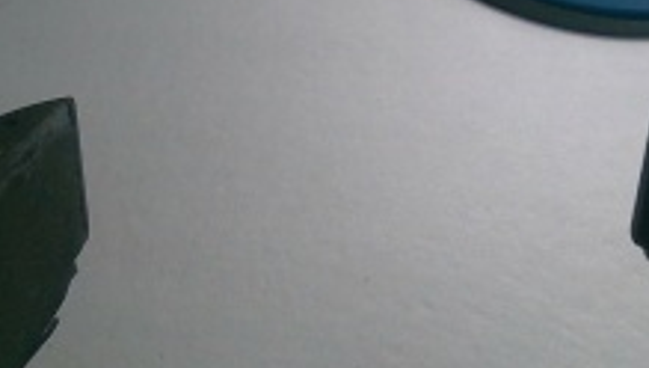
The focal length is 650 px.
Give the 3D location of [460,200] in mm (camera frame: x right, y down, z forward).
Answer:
(30, 3, 144)

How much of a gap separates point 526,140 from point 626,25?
0.049 meters

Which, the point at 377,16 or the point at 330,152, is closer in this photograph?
the point at 330,152

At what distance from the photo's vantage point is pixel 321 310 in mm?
128

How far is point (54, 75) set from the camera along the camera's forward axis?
146 mm

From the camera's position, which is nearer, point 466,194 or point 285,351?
point 285,351

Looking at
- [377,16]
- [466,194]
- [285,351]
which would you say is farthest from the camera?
[377,16]

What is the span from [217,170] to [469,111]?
0.203 ft

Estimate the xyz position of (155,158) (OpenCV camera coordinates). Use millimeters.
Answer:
(-37, -6, 139)

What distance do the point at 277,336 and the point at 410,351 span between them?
25mm

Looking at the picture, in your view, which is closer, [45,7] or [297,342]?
[297,342]

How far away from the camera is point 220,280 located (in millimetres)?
128

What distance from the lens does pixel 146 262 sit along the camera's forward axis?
12.8 centimetres

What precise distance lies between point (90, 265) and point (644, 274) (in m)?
0.114

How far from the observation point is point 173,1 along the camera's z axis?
0.529ft

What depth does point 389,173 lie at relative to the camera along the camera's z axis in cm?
14.4

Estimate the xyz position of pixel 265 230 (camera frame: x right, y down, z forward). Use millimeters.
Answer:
(-12, 9, 134)

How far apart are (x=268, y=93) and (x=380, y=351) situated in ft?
0.208

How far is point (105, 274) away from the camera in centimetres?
12.5

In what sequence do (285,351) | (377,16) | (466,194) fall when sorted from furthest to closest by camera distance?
(377,16), (466,194), (285,351)

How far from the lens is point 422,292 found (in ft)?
0.434

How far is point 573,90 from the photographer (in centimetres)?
16.3

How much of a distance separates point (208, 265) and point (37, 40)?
0.238ft
